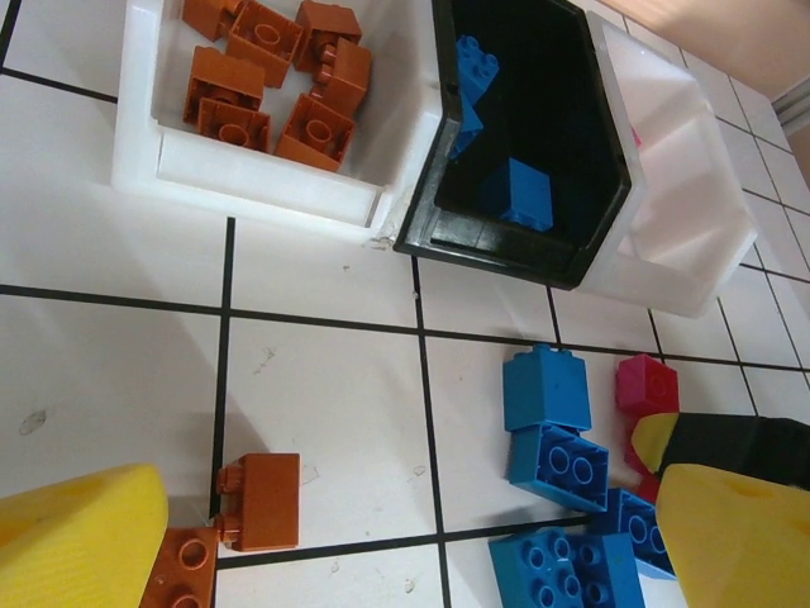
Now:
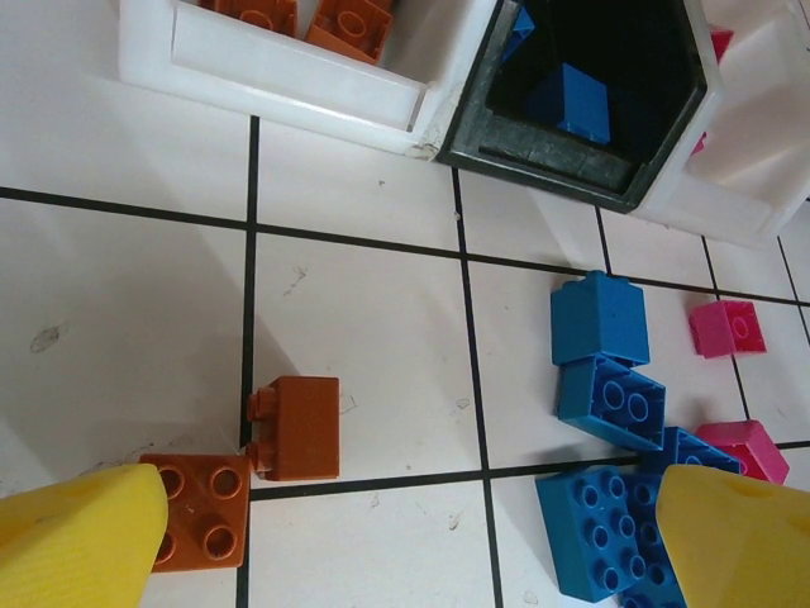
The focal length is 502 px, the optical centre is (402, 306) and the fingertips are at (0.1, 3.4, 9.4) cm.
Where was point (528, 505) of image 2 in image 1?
[481, 566]
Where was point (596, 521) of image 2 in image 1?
[543, 581]
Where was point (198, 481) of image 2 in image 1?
[168, 554]
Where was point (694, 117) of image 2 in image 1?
[622, 207]
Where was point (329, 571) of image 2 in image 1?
out of view
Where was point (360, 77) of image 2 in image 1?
[323, 183]
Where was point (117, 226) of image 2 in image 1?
[103, 315]
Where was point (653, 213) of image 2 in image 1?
[596, 289]
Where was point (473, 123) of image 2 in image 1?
[425, 218]
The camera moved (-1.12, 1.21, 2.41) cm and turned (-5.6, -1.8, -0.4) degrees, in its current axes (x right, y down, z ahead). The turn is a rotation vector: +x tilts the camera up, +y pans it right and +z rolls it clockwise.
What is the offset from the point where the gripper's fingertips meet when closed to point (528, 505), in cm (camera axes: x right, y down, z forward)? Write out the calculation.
In image 1: (481, 566)
Lens distortion: small
With the camera's turn undone = (481, 566) rotated by (5.6, 1.8, 0.4) degrees = (492, 508)
Shift in x = 492 − 528 = -36 px
Pixels from centre = 492 − 402 = 90 px
Depth = (focal length × move right − pixels from centre × move ahead) ÷ shift = (502 × (-1.12) − 90 × 2.41) ÷ (-36) = (-562.24 − 216.9) ÷ (-36) = -779.14 ÷ (-36) = 21.6 cm
Right of the camera = (x − centre x) × depth ÷ focal length = (528 − 402) × 21.6 ÷ 502 = 5.4 cm
Down from the camera = (y − centre y) × depth ÷ focal length = (505 − 306) × 21.6 ÷ 502 = 8.6 cm
Offset = (right, down, depth) − fingertips = (5.4, 8.6, 21.6) − (0.1, 3.4, 9.4) = (5.3, 5.2, 12.2) cm
Would the fingertips close on that exact spot? no
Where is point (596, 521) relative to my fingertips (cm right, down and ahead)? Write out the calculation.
In image 1: (543, 581)
Lens distortion: small
With the camera's turn undone = (543, 581) rotated by (5.6, 1.8, 0.4) degrees = (551, 523)
Shift in x = 551 − 596 = -45 px
Pixels from centre = 551 − 402 = 149 px
Depth = (focal length × move right − pixels from centre × move ahead) ÷ shift = (502 × (-1.12) − 149 × 2.41) ÷ (-45) = (-562.24 − 359.09) ÷ (-45) = -921.33 ÷ (-45) = 20.5 cm
Right of the camera = (x − centre x) × depth ÷ focal length = (596 − 402) × 20.5 ÷ 502 = 7.9 cm
Down from the camera = (y − centre y) × depth ÷ focal length = (521 − 306) × 20.5 ÷ 502 = 8.8 cm
Offset = (right, down, depth) − fingertips = (7.9, 8.8, 20.5) − (0.1, 3.4, 9.4) = (7.8, 5.4, 11.1) cm
Would the fingertips close on that exact spot? no
